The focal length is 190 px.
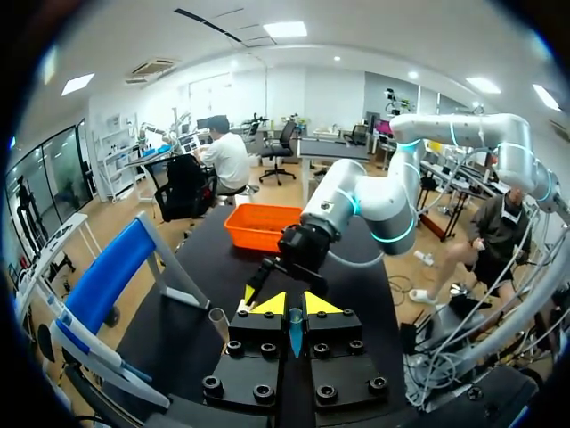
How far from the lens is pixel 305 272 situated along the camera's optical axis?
0.322m

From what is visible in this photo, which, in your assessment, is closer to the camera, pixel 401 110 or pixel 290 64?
pixel 401 110

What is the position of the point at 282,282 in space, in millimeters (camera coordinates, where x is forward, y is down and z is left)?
(498, 160, 31)

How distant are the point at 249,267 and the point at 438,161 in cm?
459.2

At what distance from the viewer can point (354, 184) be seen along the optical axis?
0.377 metres

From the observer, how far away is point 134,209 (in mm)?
2336

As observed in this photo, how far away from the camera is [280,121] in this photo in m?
4.253

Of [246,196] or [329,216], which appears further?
[246,196]

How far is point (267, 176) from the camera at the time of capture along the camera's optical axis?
10.130 ft

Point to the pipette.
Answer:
[294,334]

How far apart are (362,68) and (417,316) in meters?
5.113

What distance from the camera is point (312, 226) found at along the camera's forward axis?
0.342m

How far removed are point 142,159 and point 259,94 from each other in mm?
3438

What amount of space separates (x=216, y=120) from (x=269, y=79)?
357.7 centimetres

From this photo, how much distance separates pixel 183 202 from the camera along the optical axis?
132.7 cm

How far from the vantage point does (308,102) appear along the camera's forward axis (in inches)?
165.23

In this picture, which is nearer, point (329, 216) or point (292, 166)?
point (329, 216)

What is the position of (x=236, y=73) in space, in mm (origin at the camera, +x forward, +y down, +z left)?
(3781, -4089, 1580)
